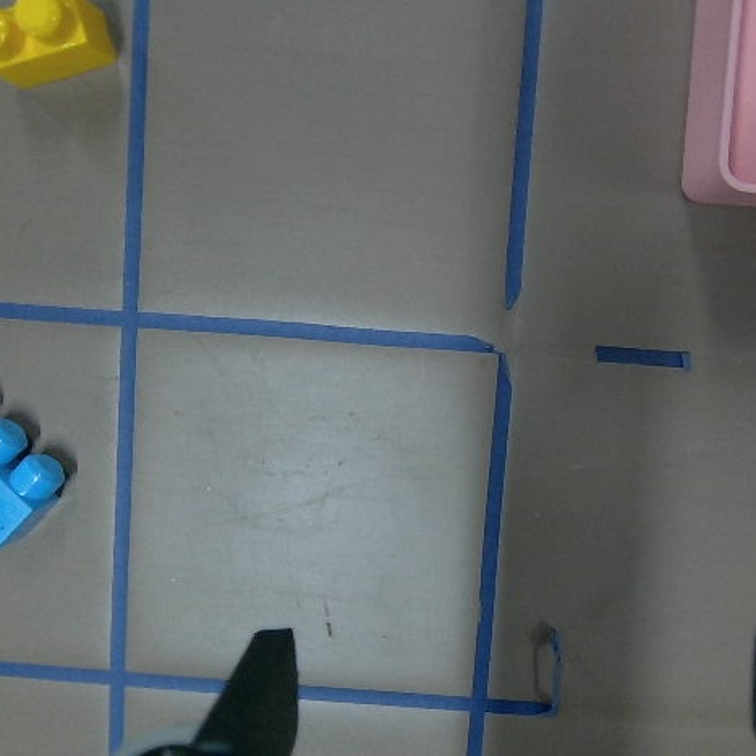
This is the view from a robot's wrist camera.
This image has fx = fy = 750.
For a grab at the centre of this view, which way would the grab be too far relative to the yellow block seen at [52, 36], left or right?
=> right
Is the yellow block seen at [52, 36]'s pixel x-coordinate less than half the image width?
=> yes
